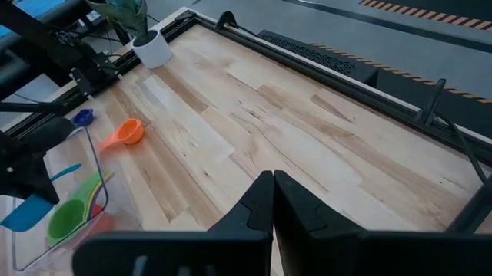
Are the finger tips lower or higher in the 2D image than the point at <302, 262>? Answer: Higher.
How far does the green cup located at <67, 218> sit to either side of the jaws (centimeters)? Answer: 31 cm left.
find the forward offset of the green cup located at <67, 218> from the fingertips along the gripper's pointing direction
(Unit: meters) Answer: 0.24 m.
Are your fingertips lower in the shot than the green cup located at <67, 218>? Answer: No.
